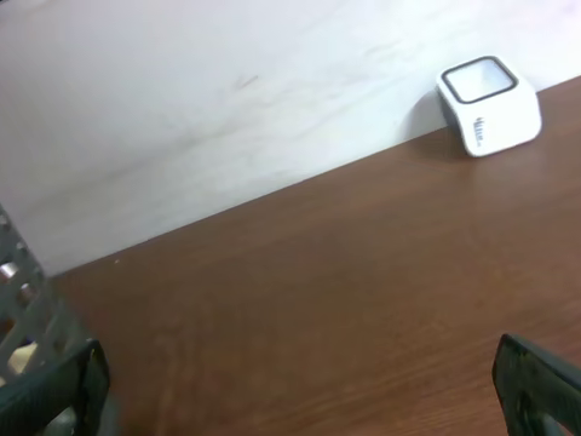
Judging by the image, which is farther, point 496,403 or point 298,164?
point 298,164

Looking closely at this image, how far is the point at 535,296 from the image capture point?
289 mm

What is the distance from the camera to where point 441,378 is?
0.265m

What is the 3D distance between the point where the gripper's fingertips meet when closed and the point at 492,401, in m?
0.206

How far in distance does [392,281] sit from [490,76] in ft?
1.026

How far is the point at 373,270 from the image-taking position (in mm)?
387

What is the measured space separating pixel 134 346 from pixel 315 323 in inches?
8.40

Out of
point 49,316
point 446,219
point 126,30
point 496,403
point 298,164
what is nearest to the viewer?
point 496,403

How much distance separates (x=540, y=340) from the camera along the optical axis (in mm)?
259

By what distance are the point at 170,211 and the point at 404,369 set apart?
0.489m

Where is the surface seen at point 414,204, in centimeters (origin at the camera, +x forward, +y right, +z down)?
(45.6, 14.6, -1.6)

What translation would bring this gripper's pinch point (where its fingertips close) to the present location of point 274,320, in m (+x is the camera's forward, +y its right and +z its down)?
(0.287, -0.018, 0.065)

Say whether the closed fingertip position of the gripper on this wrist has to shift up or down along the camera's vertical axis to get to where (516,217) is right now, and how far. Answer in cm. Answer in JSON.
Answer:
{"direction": "up", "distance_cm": 3.4}

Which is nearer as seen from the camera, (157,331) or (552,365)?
(552,365)

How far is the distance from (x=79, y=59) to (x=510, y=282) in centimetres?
59.4

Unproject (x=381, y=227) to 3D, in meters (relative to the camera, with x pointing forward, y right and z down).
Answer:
(0.444, 0.104, 0.010)

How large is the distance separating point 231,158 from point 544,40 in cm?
48.7

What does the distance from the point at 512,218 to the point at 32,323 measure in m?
0.412

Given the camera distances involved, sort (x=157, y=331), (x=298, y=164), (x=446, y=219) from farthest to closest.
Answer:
(x=298, y=164) > (x=157, y=331) > (x=446, y=219)

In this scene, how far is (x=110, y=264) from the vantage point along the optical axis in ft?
2.140

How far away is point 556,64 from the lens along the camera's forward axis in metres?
0.559

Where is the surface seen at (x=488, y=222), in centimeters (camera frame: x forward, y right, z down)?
(37.9, 19.5, 0.4)

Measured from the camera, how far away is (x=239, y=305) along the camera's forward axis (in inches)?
16.75

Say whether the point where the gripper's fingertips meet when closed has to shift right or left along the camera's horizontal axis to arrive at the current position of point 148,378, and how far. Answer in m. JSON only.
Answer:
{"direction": "left", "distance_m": 0.140}

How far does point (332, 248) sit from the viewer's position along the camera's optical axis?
446 millimetres

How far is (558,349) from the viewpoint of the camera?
249 millimetres

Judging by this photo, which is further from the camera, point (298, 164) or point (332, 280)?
point (298, 164)
